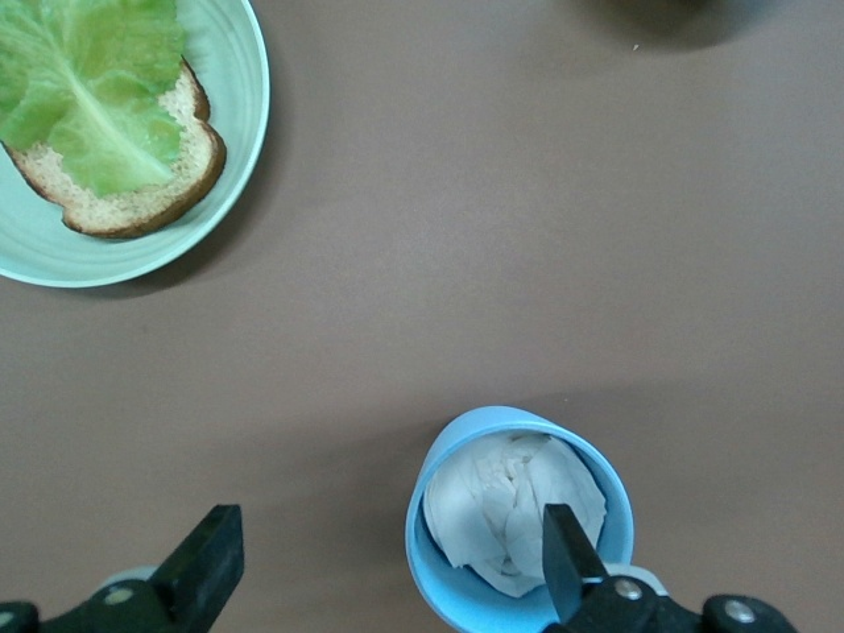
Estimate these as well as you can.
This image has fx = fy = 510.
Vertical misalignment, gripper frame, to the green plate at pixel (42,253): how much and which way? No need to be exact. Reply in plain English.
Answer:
Viewed through the wrist-mounted camera, the green plate at pixel (42,253) is displaced vertically from the gripper's boresight by 4 inches up.
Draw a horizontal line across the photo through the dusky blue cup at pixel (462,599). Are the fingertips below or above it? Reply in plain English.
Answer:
The fingertips appear above the dusky blue cup at pixel (462,599) in the photo.
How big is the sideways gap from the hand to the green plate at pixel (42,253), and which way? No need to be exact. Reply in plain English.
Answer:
The sideways correction needed to align the end effector with the green plate at pixel (42,253) is 8 inches to the left.
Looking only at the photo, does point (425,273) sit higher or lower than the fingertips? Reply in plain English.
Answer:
Point (425,273) is higher in the photo.
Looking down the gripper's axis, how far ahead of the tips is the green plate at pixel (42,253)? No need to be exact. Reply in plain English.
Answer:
The green plate at pixel (42,253) lies ahead of the gripper tips, along the gripper axis, by 4 inches.
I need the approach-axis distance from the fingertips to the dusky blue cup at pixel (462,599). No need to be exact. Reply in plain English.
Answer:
The approach depth from the fingertips to the dusky blue cup at pixel (462,599) is about 1 inch.
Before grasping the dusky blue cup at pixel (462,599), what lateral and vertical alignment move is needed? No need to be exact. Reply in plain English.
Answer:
Aligning the claw with the dusky blue cup at pixel (462,599) in the gripper's own frame takes 1 inch to the right and 2 inches down.
